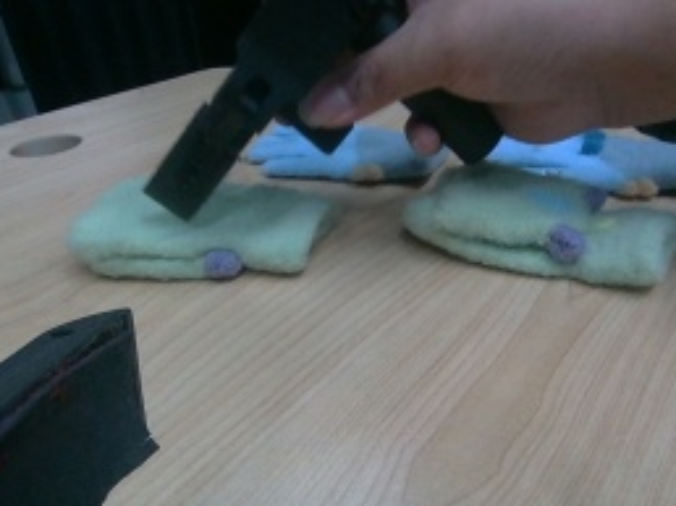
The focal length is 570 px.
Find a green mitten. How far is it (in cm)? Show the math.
Position in the image: (512, 218)
Endpoints: (421, 199), (672, 255)
Size in pixels = sqrt((672 - 421)**2 + (255 - 199)**2) = 257 px
True size ~ 10.9 cm
Depth = focal length * true size / size in pixels = 570 * 10.9 / 257 = 24.2 cm
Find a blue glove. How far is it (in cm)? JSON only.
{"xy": [373, 158], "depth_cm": 33.5}
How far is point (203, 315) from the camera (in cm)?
23.0
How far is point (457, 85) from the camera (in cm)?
21.6
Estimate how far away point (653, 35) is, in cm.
18.9
